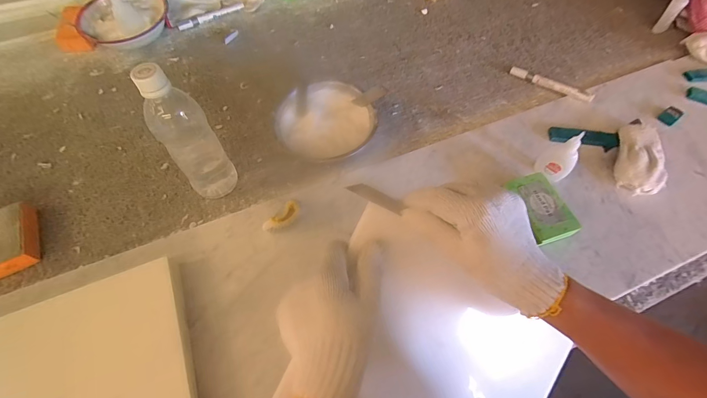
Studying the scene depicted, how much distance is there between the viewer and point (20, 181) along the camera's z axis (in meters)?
0.517

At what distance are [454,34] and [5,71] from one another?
0.867 m

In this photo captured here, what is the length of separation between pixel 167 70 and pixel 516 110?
642mm

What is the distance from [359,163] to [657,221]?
16.83 inches

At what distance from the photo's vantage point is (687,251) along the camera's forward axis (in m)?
0.445

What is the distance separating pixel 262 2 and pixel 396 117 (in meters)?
0.416

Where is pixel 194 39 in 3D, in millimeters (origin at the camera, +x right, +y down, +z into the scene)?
(-322, -323, 680)

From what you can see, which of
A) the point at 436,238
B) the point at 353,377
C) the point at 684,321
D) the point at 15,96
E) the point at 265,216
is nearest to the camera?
the point at 353,377

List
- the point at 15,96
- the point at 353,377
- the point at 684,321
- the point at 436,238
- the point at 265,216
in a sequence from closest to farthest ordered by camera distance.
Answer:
the point at 353,377 < the point at 436,238 < the point at 265,216 < the point at 15,96 < the point at 684,321

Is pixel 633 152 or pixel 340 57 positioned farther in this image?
pixel 340 57

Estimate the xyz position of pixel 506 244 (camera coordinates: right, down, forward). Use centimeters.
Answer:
(12.3, 3.6, 26.9)

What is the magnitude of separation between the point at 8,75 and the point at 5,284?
42.8 centimetres

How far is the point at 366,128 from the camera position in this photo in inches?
20.63

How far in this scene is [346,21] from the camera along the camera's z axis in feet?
2.286

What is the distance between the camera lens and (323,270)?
287 millimetres

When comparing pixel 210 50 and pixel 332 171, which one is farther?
pixel 210 50

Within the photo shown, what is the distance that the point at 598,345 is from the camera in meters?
0.277

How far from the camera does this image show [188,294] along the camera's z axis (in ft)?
1.392

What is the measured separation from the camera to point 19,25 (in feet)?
2.212

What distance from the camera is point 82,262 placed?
0.454 metres

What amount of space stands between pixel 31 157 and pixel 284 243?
1.484 ft

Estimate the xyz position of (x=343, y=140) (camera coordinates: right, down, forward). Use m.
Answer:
(-0.016, -0.091, 0.520)
